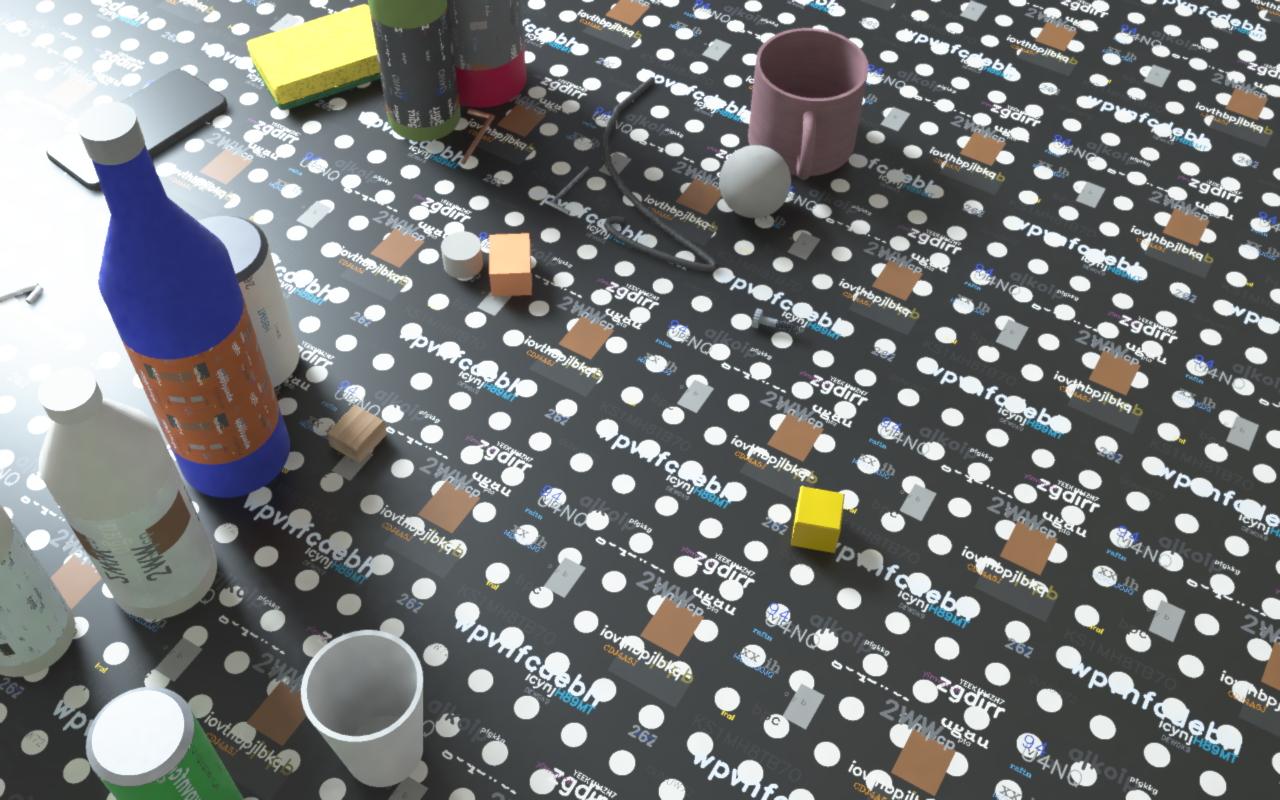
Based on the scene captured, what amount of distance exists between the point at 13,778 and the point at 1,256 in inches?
17.22

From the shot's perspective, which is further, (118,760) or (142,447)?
(142,447)

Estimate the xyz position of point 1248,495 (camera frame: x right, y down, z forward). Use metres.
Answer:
(0.420, 0.066, 0.939)

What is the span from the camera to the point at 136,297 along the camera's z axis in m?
0.770

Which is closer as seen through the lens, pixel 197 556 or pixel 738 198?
pixel 197 556

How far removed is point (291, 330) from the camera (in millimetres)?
970

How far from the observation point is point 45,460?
761mm

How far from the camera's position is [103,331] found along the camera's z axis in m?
1.012

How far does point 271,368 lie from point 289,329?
0.100 feet

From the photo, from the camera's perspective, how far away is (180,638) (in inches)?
33.90

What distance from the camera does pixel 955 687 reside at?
33.42 inches

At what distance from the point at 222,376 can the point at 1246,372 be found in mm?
725

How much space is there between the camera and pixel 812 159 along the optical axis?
3.488 ft

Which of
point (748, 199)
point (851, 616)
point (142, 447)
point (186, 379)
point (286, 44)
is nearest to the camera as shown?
point (142, 447)

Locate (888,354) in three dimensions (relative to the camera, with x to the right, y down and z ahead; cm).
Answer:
(18.5, -3.4, 101.0)

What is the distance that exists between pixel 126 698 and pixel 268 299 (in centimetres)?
31.6

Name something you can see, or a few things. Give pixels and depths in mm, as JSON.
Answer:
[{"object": "mug", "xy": [802, 121], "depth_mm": 1077}, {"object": "sponge", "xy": [317, 57], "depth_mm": 1165}]

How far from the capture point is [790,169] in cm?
112.0
